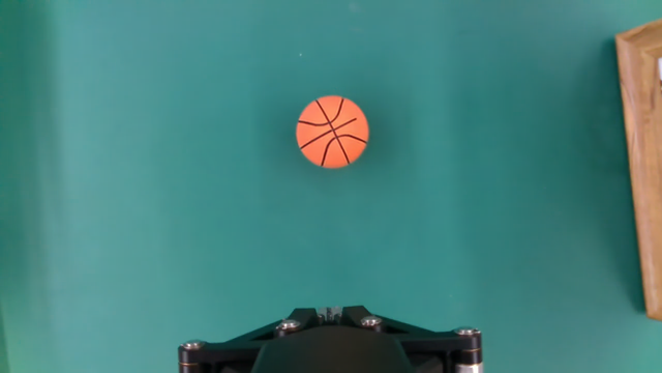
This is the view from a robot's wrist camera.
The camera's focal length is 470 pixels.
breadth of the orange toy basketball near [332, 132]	2.3 inches
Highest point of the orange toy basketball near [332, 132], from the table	2.1 inches
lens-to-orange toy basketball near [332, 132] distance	14.6 inches
